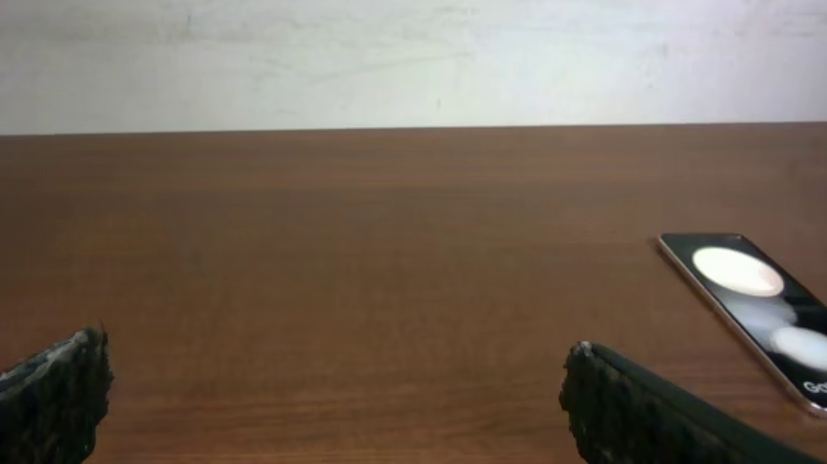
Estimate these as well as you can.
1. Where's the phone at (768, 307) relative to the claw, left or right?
right
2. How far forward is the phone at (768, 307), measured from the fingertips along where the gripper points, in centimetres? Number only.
20.3
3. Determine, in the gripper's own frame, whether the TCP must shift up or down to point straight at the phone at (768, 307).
down
